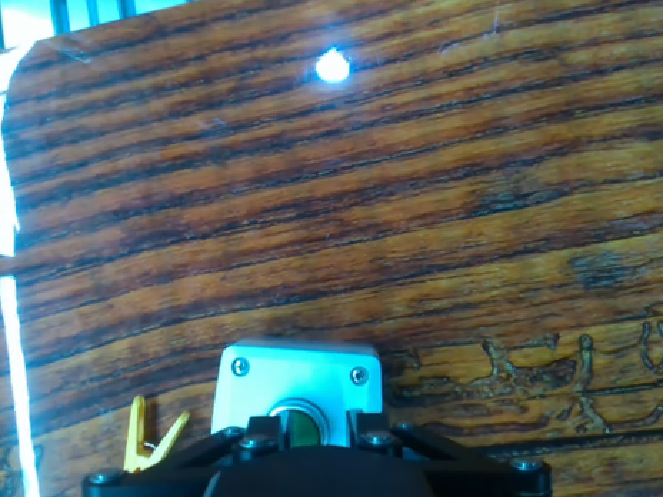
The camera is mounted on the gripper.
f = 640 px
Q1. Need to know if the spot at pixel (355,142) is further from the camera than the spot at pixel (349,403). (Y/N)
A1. Y

